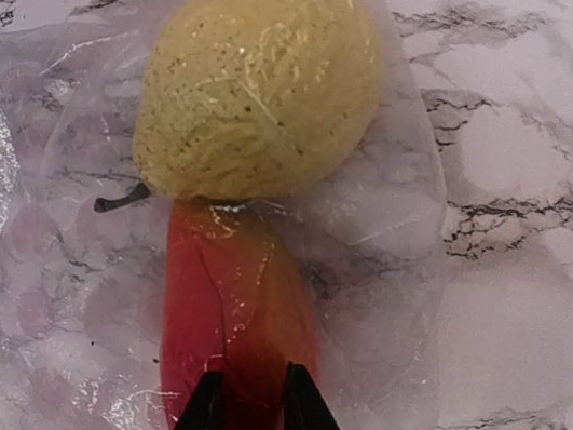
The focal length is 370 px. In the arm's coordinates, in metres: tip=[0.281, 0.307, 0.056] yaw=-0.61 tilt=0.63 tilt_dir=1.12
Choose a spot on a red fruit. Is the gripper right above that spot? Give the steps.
Red fruit: pixel (231, 296)
Where the gripper would land: (253, 382)
Offset right in the image ≈ -0.006 m
Offset up in the image ≈ 0.024 m
Image right, in the arm's axes = (cos(yaw), sin(yaw)) = (cos(-0.61), sin(-0.61)) = (0.820, -0.573)
Image up, in the arm's axes = (-sin(yaw), cos(yaw)) = (0.573, 0.820)
Move = offset right × image right + offset up × image up = -0.006 × (0.820, -0.573) + 0.024 × (0.573, 0.820) = (0.009, 0.023) m
New position = tip + move = (0.281, 0.307) + (0.009, 0.023) = (0.290, 0.330) m
Distance to move = √(0.009² + 0.023²) = 0.025 m
Lined up (within 0.02 m)? 0.025 ≥ 0.02, so no
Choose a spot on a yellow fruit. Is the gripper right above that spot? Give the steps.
Yellow fruit: pixel (258, 86)
Where the gripper would land: (253, 382)
Offset right in the image ≈ 0.003 m
Offset up in the image ≈ 0.079 m
Image right, in the arm's axes = (cos(yaw), sin(yaw)) = (cos(-0.61), sin(-0.61)) = (0.820, -0.573)
Image up, in the arm's axes = (-sin(yaw), cos(yaw)) = (0.573, 0.820)
Move = offset right × image right + offset up × image up = 0.003 × (0.820, -0.573) + 0.079 × (0.573, 0.820) = (0.048, 0.063) m
New position = tip + move = (0.281, 0.307) + (0.048, 0.063) = (0.329, 0.370) m
Distance to move = √(0.048² + 0.063²) = 0.079 m
Lined up (within 0.02 m)? 0.079 ≥ 0.02, so no
